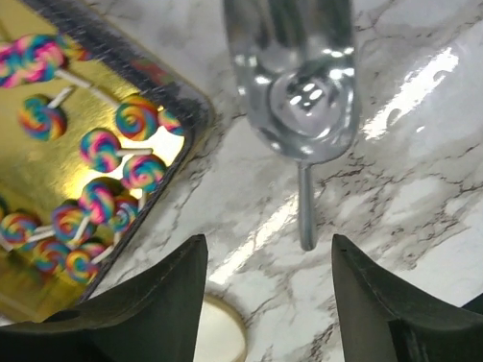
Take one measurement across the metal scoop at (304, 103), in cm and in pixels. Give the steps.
Actual size ≈ 5.9 cm
Edge pixels: (247, 108), (356, 99)
Size in pixels = √((356 - 247)² + (108 - 99)²) = 109 px
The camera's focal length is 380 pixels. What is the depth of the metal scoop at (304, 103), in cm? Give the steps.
Distance from the camera = focal length × actual size / size in pixels = 380 × 5.9 / 109 = 20.6 cm
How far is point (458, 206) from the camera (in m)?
0.238
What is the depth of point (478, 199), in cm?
23.5
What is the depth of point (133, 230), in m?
0.209
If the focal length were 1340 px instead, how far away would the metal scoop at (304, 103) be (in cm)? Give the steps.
Distance from the camera = focal length × actual size / size in pixels = 1340 × 5.9 / 109 = 72.5 cm
